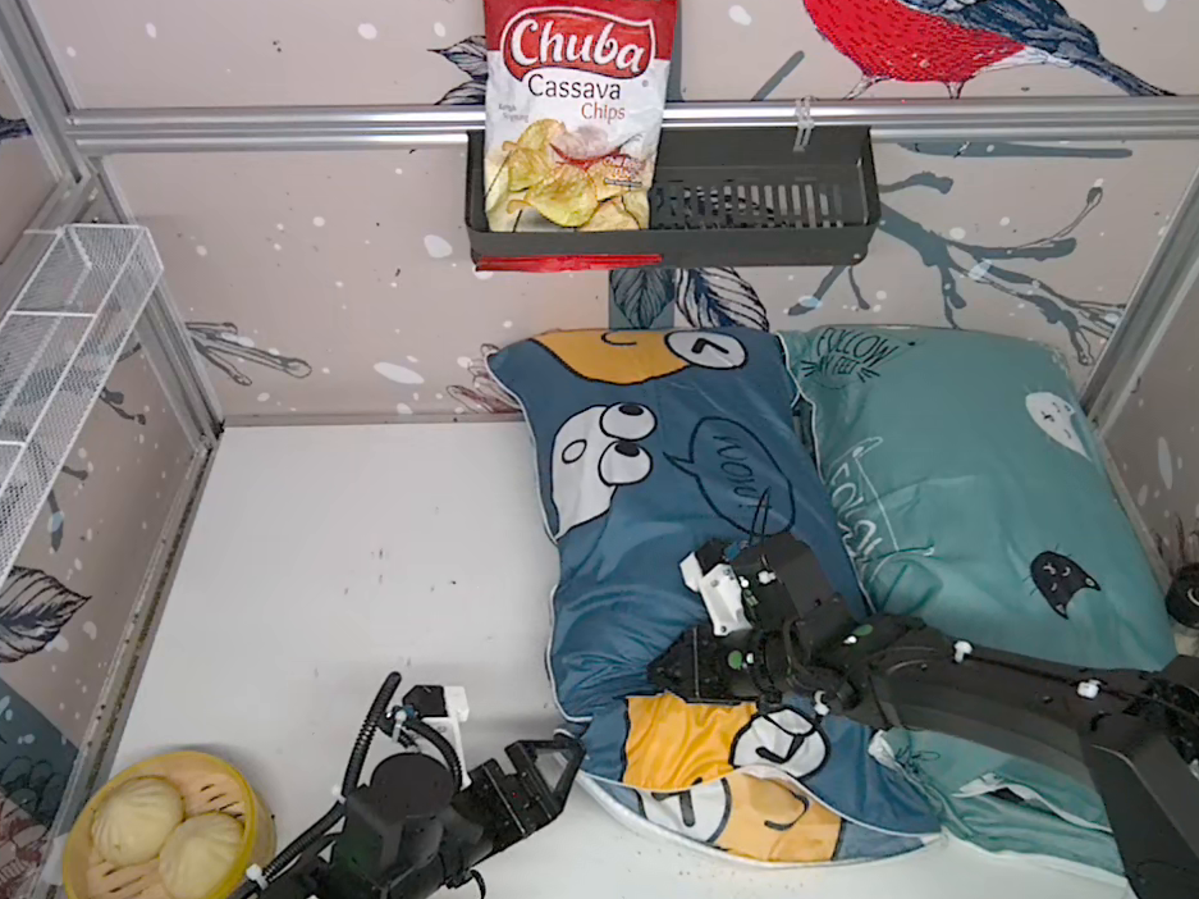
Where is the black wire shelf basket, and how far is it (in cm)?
(724, 197), 108.4 cm
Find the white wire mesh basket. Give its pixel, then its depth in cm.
(3, 409), 81.3 cm
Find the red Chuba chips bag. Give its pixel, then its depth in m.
(581, 55), 0.844 m
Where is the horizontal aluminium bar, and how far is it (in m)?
(79, 113), 0.943 m
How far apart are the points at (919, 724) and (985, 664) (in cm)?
6.9
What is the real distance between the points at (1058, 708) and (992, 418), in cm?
56.8
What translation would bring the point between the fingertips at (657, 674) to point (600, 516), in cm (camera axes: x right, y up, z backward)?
-5.4, 15.1, -5.8
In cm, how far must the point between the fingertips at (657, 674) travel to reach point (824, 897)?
25.0
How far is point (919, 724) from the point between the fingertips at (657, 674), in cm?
30.7
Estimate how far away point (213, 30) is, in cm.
90.4
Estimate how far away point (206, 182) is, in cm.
102.1
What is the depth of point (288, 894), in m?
0.63
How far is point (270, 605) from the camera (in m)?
1.06
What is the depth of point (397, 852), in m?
0.63
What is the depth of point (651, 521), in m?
0.94
